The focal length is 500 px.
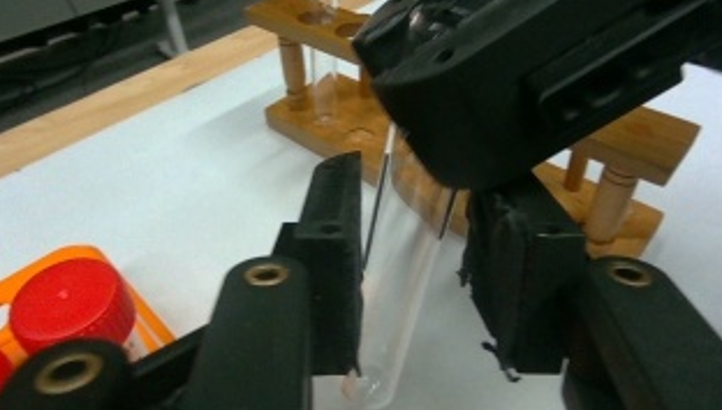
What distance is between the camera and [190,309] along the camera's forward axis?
244mm

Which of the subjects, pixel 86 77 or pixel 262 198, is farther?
pixel 86 77

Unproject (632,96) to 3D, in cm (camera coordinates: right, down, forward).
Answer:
(3.8, -1.5, 6.9)

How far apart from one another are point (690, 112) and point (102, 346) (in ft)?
1.265

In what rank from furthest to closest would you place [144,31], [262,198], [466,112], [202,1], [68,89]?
[202,1] → [144,31] → [68,89] → [262,198] → [466,112]

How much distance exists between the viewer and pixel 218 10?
2.079 m

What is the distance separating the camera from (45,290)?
102 mm

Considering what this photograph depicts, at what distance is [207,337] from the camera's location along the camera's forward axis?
0.201ft

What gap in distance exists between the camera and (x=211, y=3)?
2.137m

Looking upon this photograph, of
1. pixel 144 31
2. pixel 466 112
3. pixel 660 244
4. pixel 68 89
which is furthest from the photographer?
pixel 144 31

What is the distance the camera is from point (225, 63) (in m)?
0.469

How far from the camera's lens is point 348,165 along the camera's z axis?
103mm

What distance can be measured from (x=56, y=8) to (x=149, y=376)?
174.4 centimetres

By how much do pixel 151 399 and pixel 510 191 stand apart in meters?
0.060

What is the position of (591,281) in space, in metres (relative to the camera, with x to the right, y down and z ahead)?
(0.032, 0.011, 0.069)

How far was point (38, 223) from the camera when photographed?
29.4 cm

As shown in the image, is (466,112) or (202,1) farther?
(202,1)

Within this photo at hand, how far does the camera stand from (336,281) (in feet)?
0.261

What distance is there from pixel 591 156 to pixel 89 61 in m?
2.005

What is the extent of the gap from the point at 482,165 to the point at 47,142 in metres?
0.415

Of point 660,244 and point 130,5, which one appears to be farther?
point 130,5

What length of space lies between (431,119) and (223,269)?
218mm

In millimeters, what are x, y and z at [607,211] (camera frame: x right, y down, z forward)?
(105, 3, 212)
